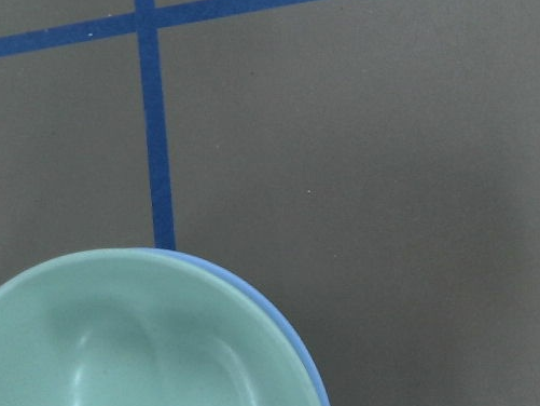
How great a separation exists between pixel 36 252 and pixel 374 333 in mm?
164

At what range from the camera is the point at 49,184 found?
0.802ft

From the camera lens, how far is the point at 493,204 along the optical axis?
209mm

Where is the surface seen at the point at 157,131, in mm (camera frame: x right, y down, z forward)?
(-53, -34, 236)

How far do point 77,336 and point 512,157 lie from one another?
0.194 meters

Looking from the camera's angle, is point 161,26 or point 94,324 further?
point 161,26

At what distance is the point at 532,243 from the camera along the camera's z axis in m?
0.205

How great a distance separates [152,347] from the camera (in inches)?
8.05

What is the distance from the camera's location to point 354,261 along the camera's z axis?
0.714 feet

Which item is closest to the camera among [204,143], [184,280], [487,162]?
[184,280]

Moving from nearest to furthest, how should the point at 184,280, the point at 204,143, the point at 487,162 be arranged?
the point at 184,280 → the point at 487,162 → the point at 204,143

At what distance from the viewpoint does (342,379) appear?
216mm

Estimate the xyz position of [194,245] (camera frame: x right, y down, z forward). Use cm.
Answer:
(-3.5, 2.0, 23.0)

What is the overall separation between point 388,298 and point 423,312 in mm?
15

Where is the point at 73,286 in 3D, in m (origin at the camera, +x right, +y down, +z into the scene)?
(-0.073, 0.031, 0.189)

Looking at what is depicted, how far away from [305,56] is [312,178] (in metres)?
0.056

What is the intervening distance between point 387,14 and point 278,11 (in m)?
0.049

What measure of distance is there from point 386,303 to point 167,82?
143 millimetres

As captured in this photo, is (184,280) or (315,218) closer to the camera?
(184,280)

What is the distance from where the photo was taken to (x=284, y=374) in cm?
18.9

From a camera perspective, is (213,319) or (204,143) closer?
(213,319)

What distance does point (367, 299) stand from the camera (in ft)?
0.708

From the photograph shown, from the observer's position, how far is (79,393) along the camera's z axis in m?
0.205
